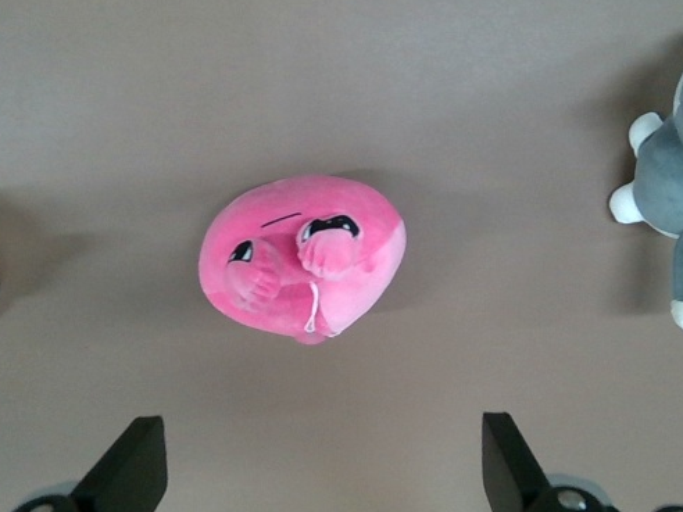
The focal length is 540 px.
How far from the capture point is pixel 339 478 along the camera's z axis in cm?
65.3

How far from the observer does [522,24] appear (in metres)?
0.499

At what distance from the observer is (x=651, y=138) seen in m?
0.483

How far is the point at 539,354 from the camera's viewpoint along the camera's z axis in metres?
0.595

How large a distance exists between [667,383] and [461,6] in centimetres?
47.0

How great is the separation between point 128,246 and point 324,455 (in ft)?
1.078

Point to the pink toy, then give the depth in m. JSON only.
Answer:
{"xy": [301, 257], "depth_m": 0.386}

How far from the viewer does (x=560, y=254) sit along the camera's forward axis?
1.842ft

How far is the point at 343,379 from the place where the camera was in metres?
0.617

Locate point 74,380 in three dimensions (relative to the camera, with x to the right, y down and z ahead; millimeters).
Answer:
(-308, 144, 635)

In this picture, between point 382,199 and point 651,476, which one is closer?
point 382,199

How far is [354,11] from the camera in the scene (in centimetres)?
50.5

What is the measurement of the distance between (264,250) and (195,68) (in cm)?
24.1

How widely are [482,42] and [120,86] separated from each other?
0.363 meters

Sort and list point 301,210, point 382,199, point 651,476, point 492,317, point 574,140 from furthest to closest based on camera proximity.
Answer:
point 651,476
point 492,317
point 574,140
point 382,199
point 301,210

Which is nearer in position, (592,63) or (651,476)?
(592,63)

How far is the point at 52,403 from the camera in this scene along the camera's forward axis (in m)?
0.645

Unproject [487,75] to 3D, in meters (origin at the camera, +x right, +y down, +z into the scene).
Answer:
(0.144, -0.178, 0.515)
